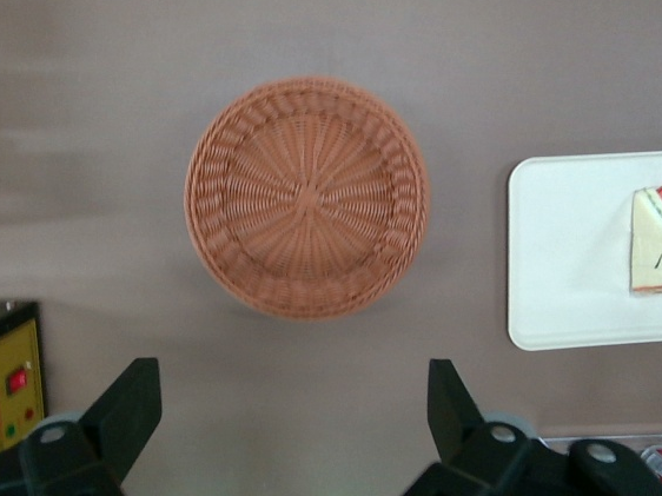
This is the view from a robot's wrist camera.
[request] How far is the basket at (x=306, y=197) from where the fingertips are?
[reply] 431 millimetres
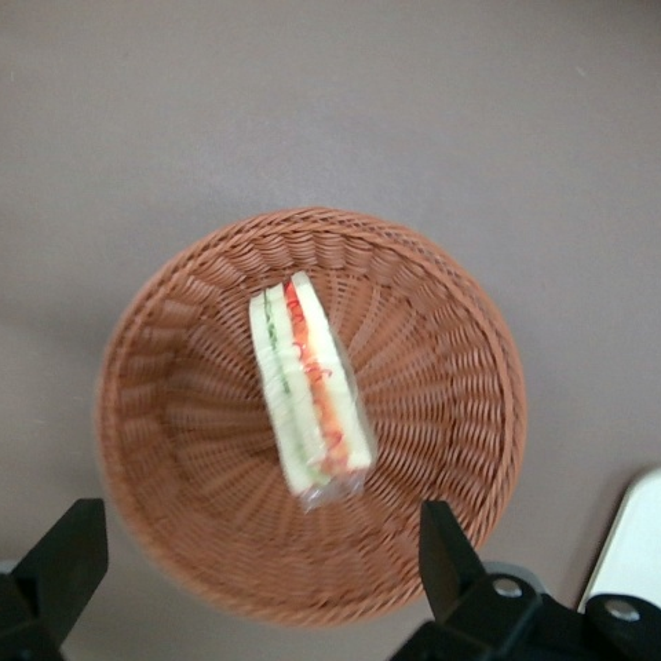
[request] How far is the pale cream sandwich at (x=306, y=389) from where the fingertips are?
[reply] 147 millimetres
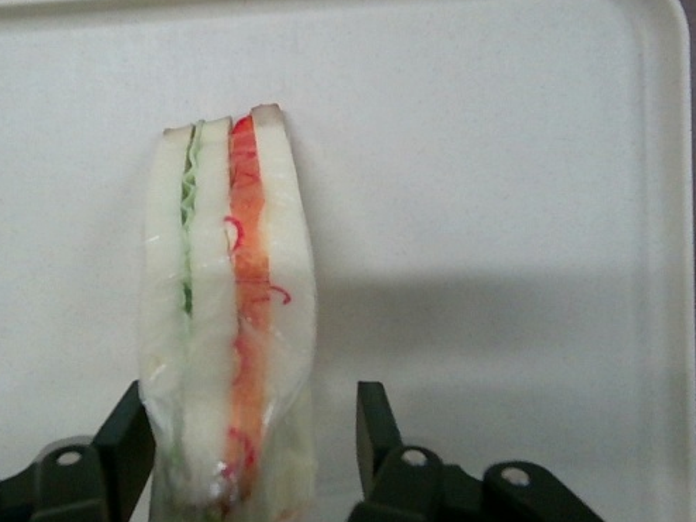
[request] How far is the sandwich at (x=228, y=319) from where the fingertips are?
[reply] 36 millimetres
